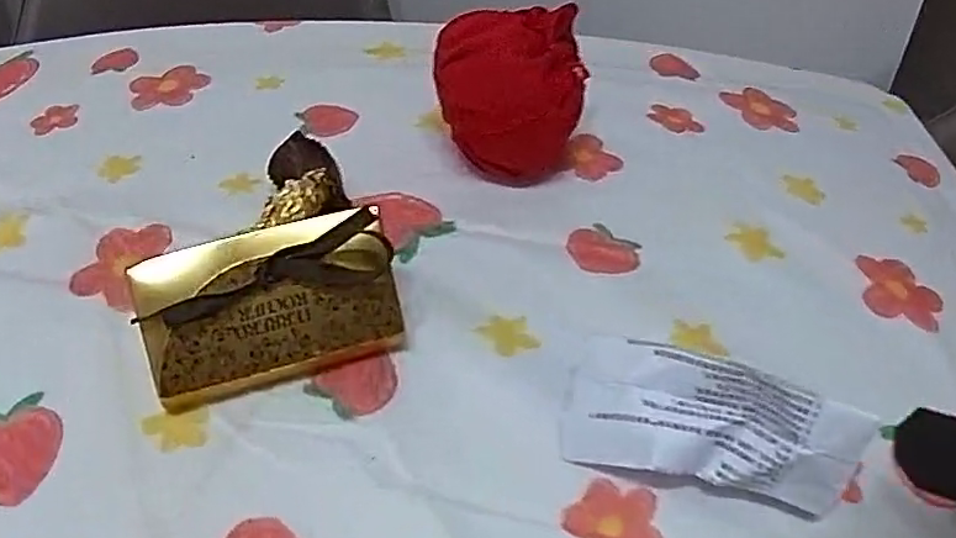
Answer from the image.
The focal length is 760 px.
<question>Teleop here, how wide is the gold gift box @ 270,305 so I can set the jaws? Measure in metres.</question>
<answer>Probably around 0.06 m.</answer>
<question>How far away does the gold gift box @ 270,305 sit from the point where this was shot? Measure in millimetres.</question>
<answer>272 mm or so.</answer>
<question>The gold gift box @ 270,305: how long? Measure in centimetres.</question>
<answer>Best guess, 10 cm.</answer>
